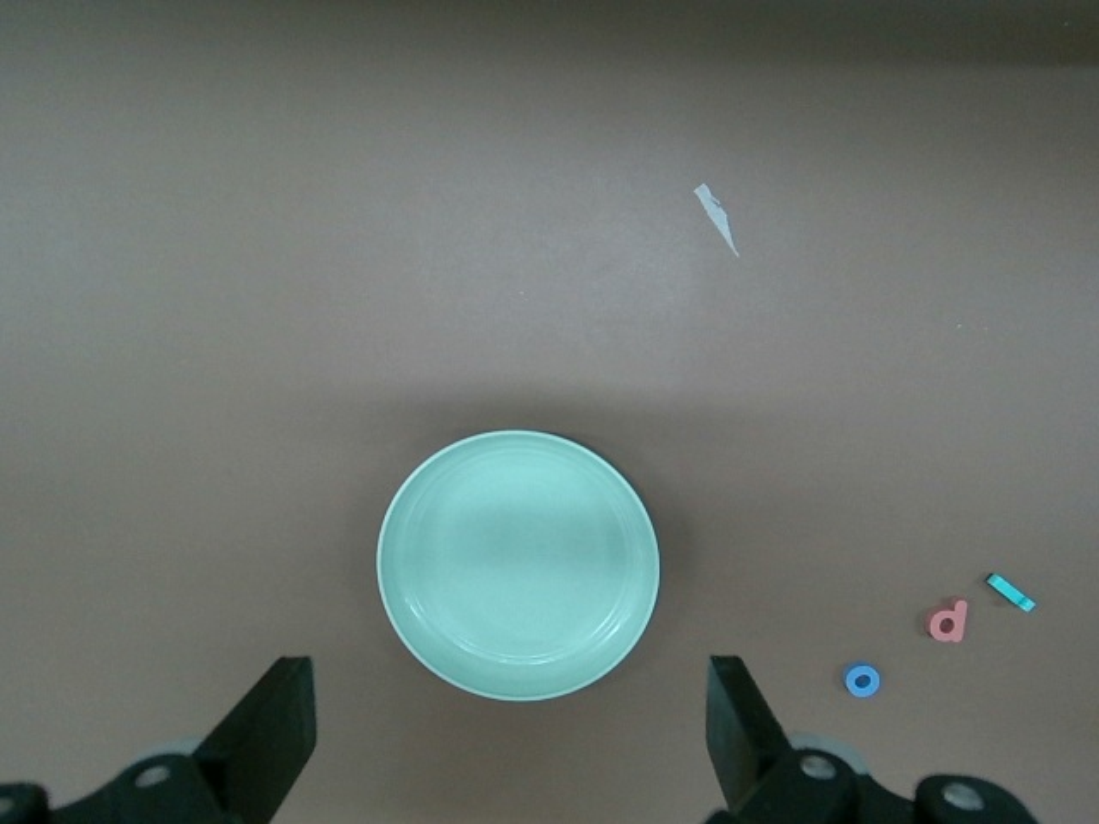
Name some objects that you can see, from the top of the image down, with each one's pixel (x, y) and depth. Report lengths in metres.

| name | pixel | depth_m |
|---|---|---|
| white paper scrap | [715, 212] | 0.452 |
| mint green plate | [516, 565] | 0.488 |
| blue letter o | [862, 680] | 0.492 |

